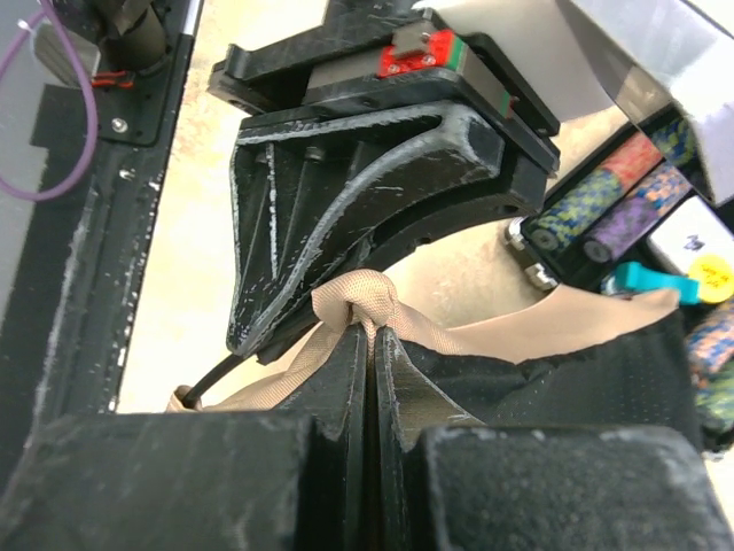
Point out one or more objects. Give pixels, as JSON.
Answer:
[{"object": "thin dark pole", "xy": [207, 380]}]

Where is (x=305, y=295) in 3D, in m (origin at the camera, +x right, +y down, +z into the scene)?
(-0.024, 0.004, 0.154)

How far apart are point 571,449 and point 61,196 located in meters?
0.517

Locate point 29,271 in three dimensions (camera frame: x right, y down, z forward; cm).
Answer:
(-32.4, -1.0, 41.6)

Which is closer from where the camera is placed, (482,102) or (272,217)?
(482,102)

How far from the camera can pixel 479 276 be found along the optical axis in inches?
18.31

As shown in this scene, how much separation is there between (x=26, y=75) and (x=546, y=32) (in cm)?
54.0

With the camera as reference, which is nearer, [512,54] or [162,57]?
[512,54]

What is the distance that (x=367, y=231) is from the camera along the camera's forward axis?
0.455 ft

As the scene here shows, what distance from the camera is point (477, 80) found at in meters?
0.101

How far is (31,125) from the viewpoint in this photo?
43.7 centimetres

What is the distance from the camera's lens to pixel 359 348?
11.9 centimetres

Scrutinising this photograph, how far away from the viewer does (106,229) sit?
433 millimetres

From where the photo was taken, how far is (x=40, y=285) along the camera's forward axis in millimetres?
415

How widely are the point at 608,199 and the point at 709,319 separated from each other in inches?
6.24

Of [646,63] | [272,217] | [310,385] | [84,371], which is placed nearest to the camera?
[646,63]

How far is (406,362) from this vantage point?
0.108 meters

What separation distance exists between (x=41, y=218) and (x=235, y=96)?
1.272ft
